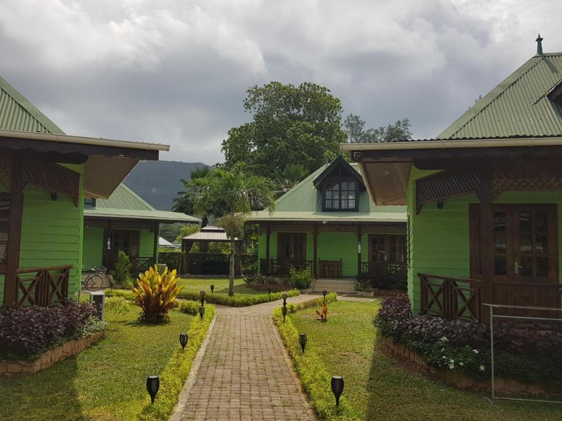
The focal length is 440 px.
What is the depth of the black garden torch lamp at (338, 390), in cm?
490.6
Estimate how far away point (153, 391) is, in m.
4.895
